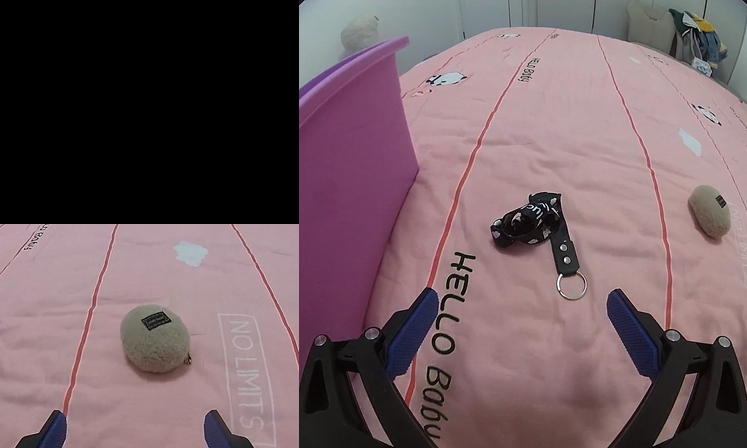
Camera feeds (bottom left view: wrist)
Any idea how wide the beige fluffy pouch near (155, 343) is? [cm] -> 6.6 cm
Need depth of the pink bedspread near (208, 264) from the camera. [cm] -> 31.3 cm
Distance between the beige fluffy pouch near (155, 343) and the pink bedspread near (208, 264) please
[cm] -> 19.2 cm
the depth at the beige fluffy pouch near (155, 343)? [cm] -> 20.9 cm
